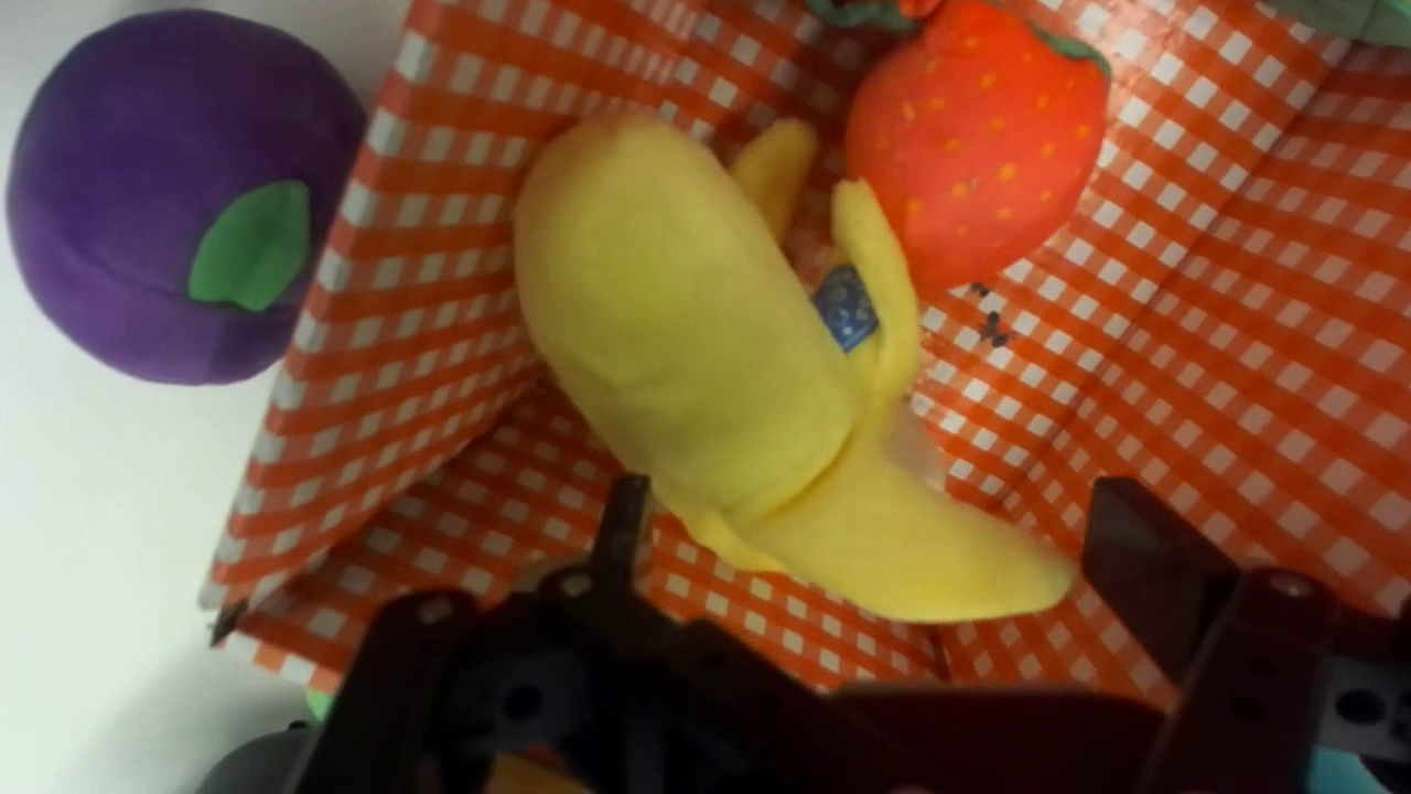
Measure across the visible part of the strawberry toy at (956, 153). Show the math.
Actual size ≈ 4.5 cm
Endpoints: (852, 110), (1076, 204)
Size in the image = √((1076 - 852)² + (204 - 110)²) = 243 px
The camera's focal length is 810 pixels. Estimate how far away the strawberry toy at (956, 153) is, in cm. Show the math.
Distance from the camera = focal length · actual size / size in the image = 810 · 4.5 / 243 = 15.0 cm
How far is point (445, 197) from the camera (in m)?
0.124
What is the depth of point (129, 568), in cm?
26.0
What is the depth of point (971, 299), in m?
0.206
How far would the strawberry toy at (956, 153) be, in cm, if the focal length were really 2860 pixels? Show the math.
Distance from the camera = focal length · actual size / size in the image = 2860 · 4.5 / 243 = 53.0 cm
